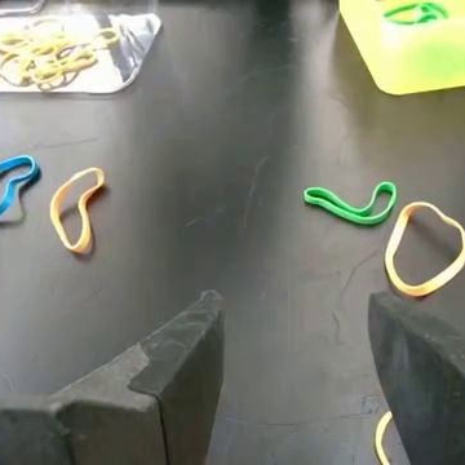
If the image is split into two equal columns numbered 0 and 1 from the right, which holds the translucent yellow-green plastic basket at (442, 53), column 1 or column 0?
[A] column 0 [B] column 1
[A] column 0
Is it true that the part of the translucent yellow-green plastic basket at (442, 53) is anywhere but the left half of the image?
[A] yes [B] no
[A] yes
